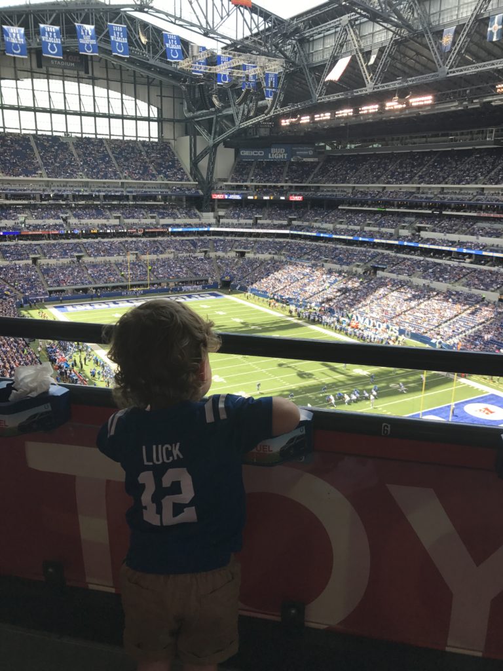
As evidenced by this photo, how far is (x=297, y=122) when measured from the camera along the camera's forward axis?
43.8 metres

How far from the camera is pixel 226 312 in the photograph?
1275 inches

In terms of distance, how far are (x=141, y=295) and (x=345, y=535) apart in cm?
3685

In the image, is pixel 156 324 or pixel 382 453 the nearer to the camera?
pixel 156 324

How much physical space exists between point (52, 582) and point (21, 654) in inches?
13.1

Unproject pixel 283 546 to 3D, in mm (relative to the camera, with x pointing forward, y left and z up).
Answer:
(2297, -145, -942)

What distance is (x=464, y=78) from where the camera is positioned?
30406 mm

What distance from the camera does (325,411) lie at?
6.79ft

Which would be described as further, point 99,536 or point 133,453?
point 99,536

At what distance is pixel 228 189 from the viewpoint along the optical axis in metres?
54.3

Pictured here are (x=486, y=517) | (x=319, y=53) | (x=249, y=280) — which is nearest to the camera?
(x=486, y=517)

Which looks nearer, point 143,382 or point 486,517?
point 143,382

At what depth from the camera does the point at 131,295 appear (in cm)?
3766

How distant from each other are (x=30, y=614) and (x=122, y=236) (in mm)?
46585

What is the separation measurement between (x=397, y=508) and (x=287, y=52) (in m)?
38.6

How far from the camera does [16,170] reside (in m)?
46.3

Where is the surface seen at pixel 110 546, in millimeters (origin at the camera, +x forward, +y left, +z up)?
(2531, 696, -1041)

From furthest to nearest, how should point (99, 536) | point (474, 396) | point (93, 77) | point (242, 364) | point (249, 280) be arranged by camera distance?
1. point (93, 77)
2. point (249, 280)
3. point (242, 364)
4. point (474, 396)
5. point (99, 536)

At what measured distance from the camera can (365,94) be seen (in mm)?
33562

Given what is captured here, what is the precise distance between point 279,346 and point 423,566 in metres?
1.11

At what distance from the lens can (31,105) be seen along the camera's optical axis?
158ft

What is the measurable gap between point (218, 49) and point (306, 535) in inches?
1552

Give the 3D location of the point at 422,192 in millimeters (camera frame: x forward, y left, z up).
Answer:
(42156, -14007, 11749)
